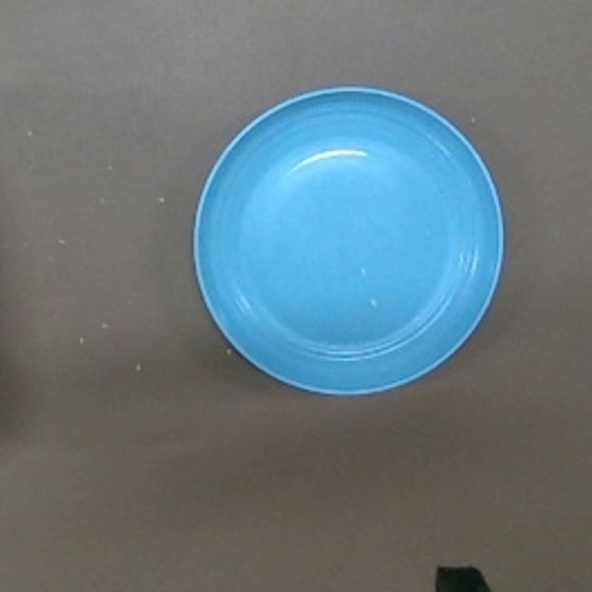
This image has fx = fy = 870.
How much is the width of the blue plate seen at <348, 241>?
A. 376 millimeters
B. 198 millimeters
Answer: B.
